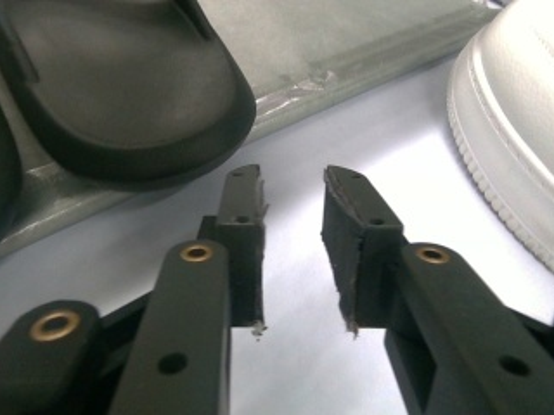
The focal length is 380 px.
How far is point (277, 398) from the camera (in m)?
0.118
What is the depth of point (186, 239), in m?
0.149
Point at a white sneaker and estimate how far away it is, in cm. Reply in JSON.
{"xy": [542, 97], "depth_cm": 14.9}
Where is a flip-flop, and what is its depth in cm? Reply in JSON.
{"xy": [128, 87], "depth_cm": 14.7}
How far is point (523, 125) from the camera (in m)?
0.153
